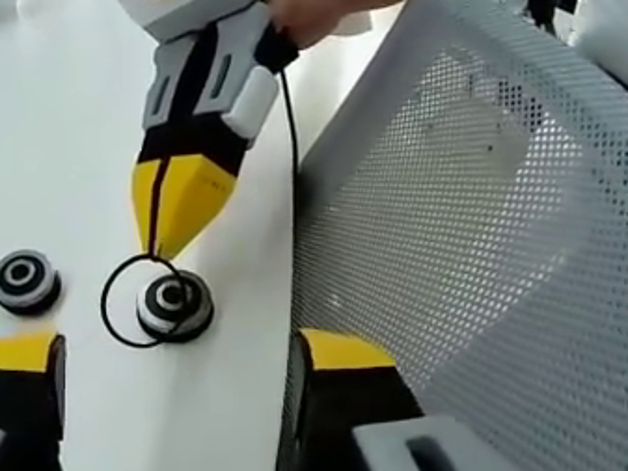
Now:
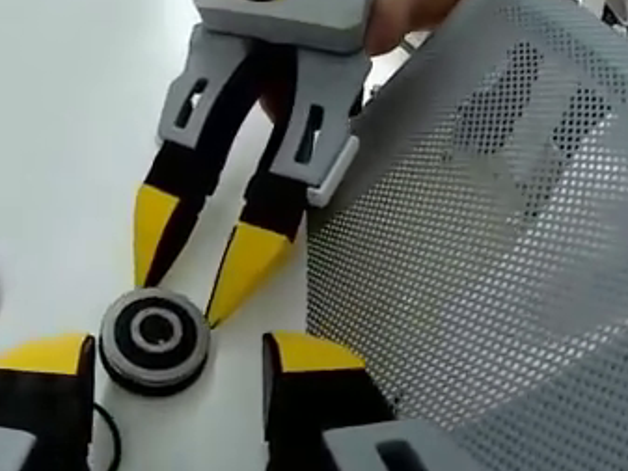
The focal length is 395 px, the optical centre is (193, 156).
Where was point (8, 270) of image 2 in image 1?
[70, 268]
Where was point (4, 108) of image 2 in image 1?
[52, 151]
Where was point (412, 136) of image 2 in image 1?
[375, 131]
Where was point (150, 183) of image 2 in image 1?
moved
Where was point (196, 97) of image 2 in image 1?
moved
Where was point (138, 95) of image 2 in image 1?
hidden
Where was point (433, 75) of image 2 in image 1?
[386, 77]
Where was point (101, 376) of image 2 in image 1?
[141, 334]
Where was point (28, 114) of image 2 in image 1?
[72, 154]
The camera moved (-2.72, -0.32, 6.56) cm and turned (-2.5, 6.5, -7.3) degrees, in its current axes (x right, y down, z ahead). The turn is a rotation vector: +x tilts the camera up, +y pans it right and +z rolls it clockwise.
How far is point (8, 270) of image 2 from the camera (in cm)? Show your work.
Same point in image 1: (70, 268)
Lens distortion: too large to triangulate
Depth ≈ 16.5 cm
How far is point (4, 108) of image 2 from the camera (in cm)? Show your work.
Same point in image 1: (52, 151)
Lens distortion: too large to triangulate
Depth ≈ 25.9 cm
